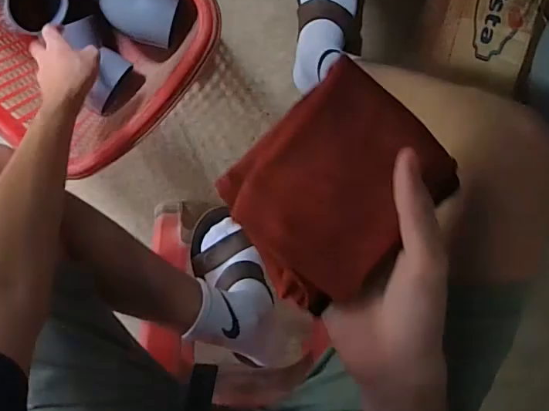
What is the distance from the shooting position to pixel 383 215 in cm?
25.9

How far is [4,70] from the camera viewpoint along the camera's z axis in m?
0.58

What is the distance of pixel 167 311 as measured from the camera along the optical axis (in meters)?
0.54

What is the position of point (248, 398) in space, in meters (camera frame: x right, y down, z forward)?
(-0.019, 0.212, 0.493)

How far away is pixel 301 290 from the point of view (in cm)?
27.3

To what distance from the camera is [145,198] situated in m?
0.84

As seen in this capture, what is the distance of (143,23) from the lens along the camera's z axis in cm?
61.4

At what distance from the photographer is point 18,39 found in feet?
2.12

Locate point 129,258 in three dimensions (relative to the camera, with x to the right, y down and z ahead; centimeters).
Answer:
(-15.8, 6.1, 50.6)

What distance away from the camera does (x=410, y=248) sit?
245 mm

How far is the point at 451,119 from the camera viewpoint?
345 millimetres

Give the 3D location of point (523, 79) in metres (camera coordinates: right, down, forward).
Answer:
(0.270, -0.117, 0.438)

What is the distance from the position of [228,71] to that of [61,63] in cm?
34.2
